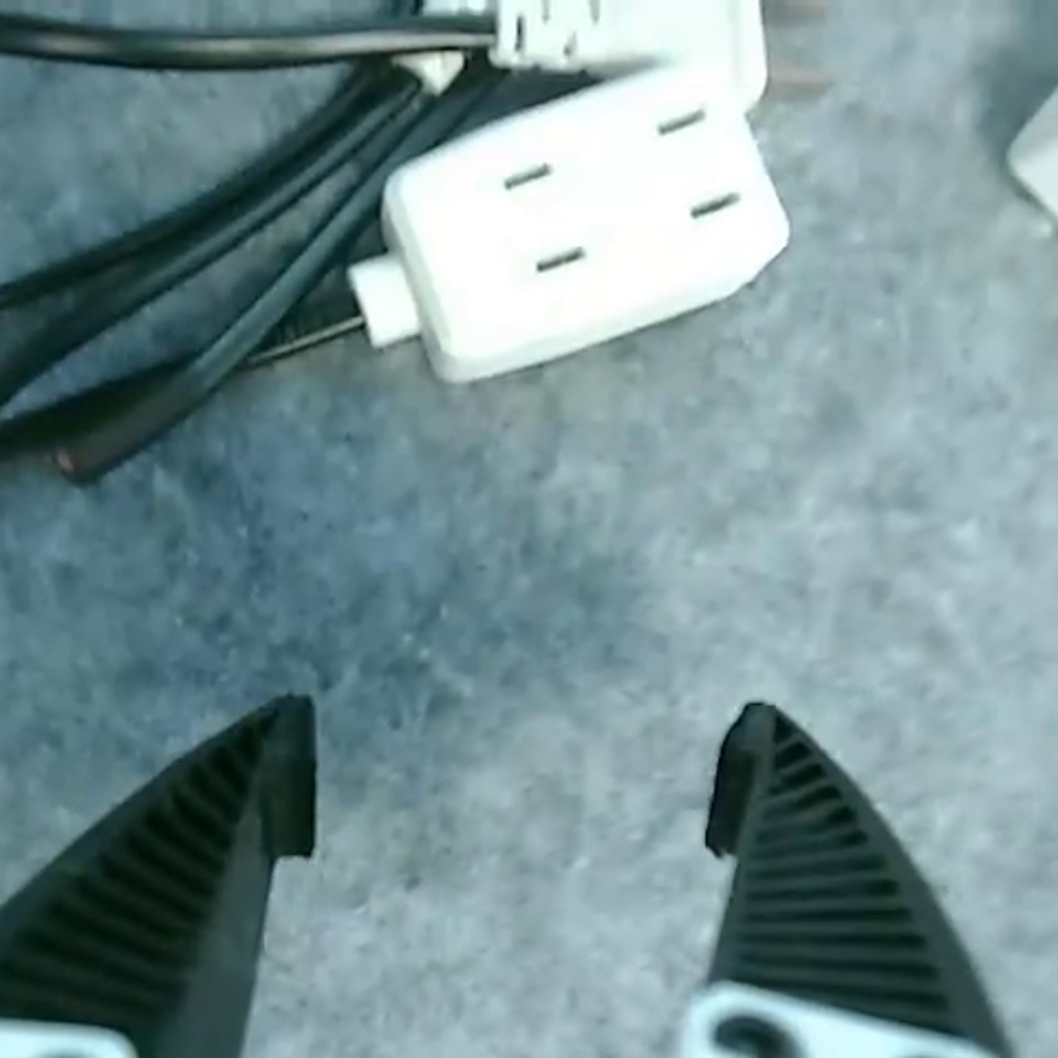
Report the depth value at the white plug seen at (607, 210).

13.2cm

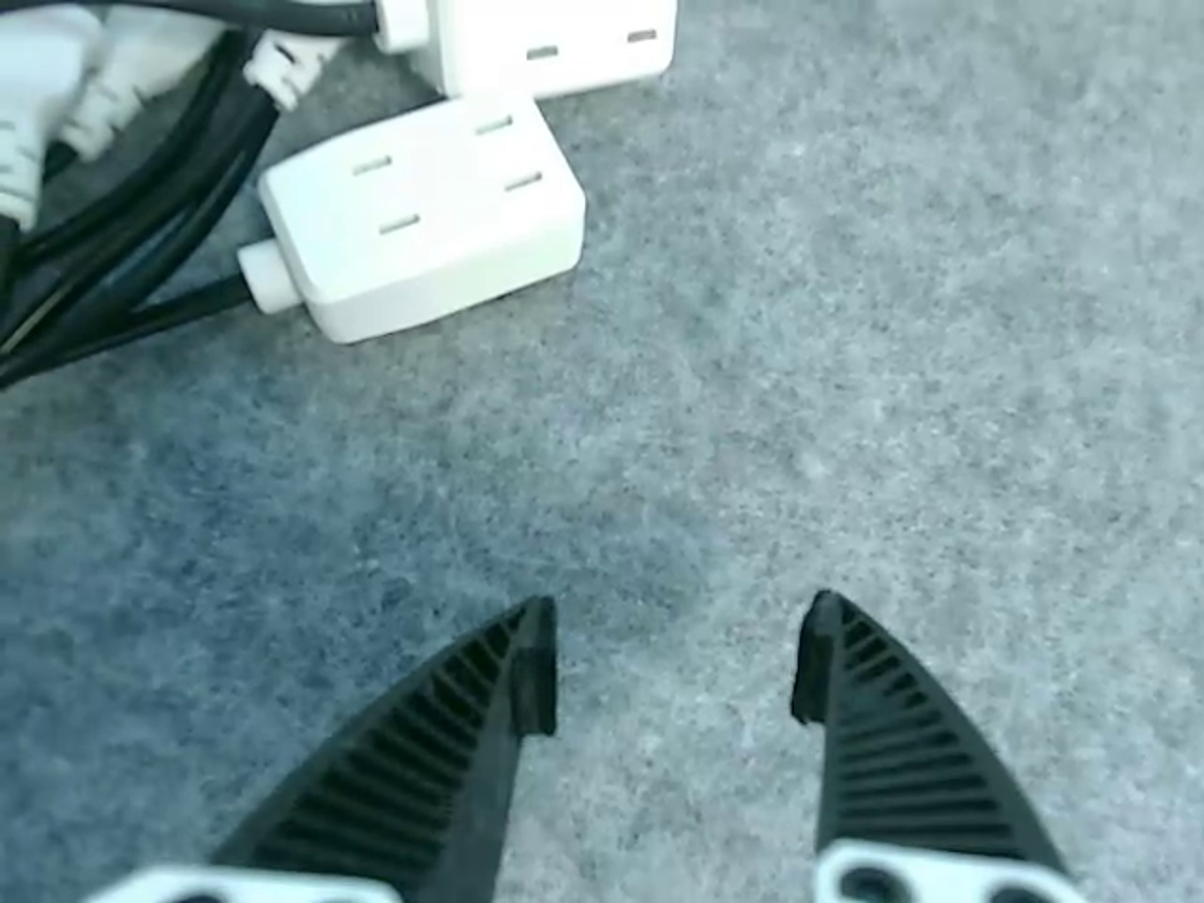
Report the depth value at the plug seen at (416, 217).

14.0cm

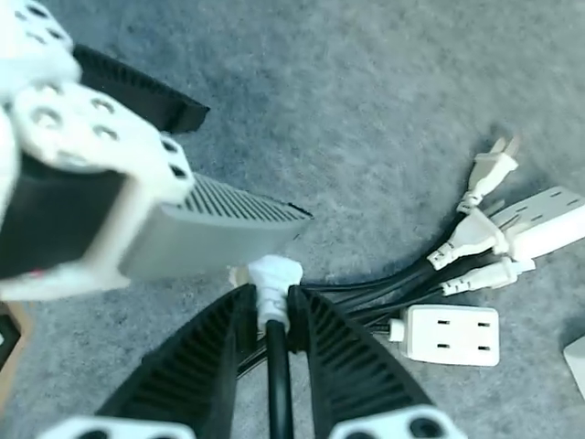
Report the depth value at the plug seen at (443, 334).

21.5cm

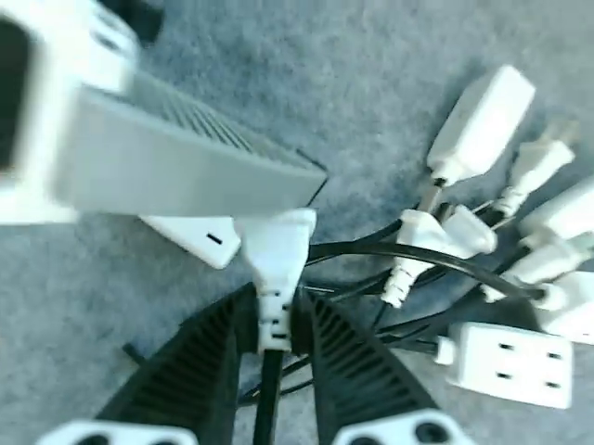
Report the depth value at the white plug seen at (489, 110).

18.1cm

